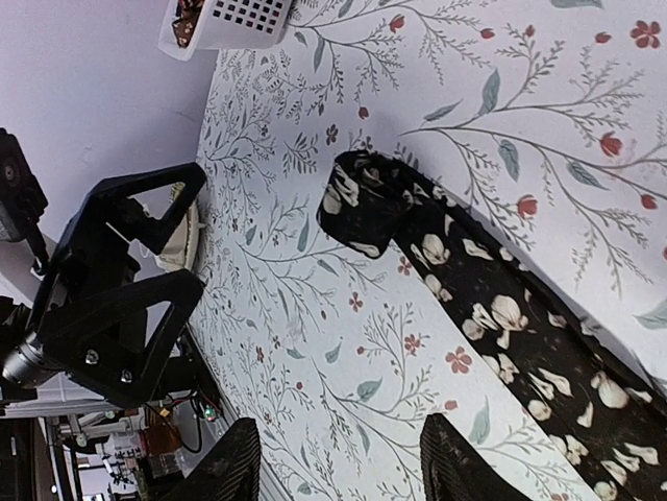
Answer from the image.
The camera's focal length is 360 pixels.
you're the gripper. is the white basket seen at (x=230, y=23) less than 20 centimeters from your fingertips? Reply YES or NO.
NO
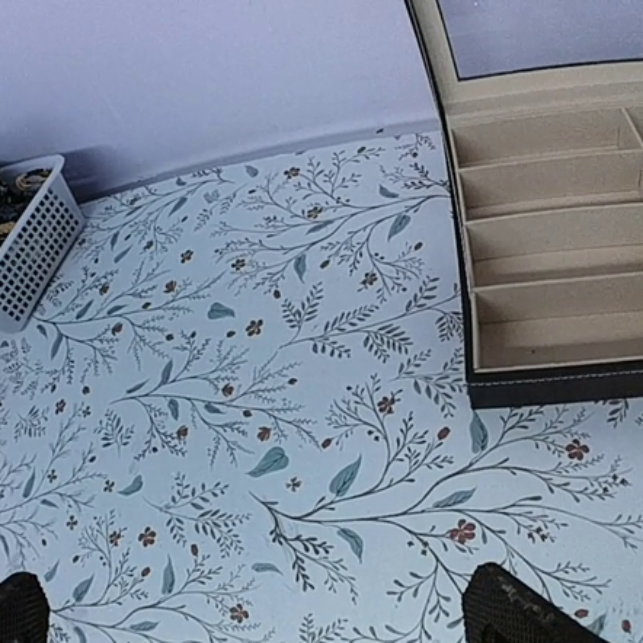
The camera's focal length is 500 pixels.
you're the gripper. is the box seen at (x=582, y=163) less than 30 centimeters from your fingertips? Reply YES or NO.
NO
